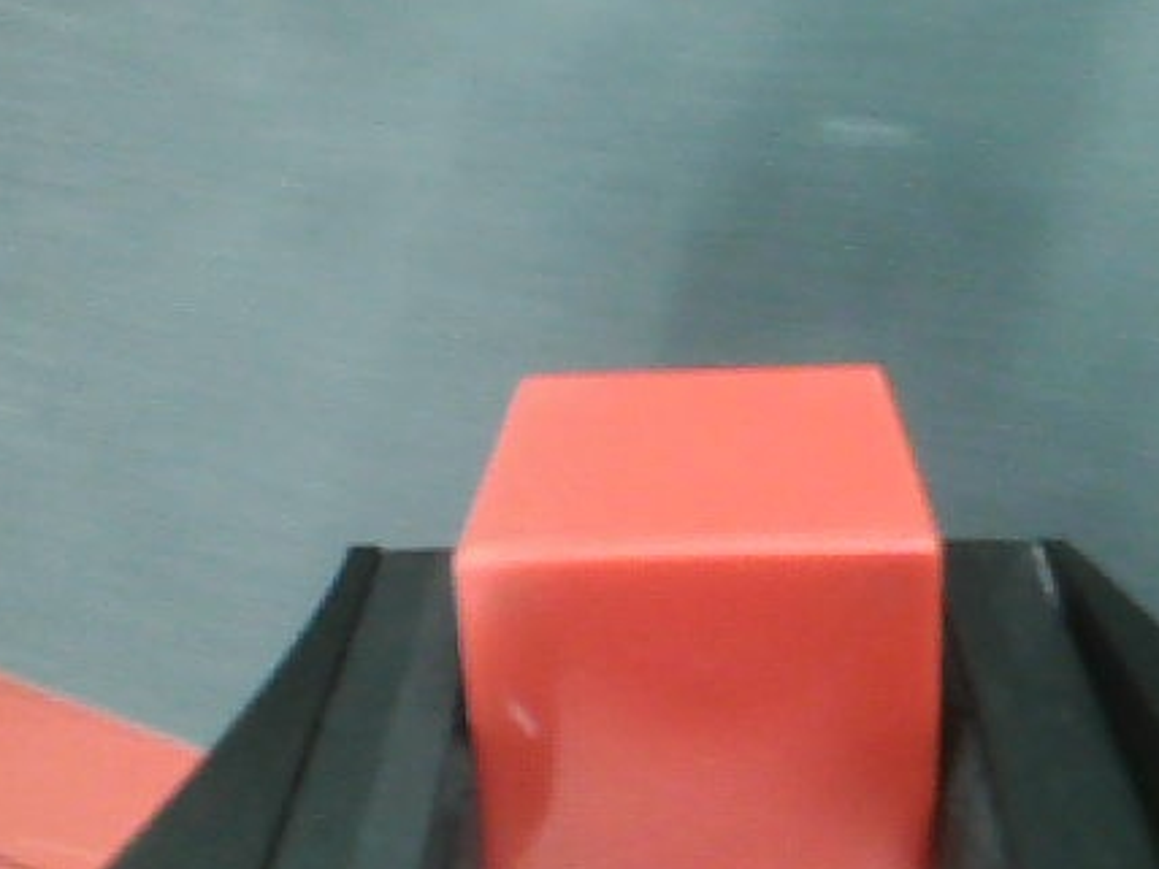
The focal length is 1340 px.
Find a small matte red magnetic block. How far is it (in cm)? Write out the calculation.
Pixel: (697, 561)
Edge pixels: (464, 663), (937, 650)
Size in the image = sqrt((937 - 464)^2 + (663 - 650)^2) = 473 px
Actual size ≈ 3.4 cm
Depth = focal length * actual size / size in the image = 1340 * 3.4 / 473 = 9.6 cm
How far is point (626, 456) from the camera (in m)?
0.106
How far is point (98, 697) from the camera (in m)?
0.232
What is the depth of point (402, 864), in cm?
9.1
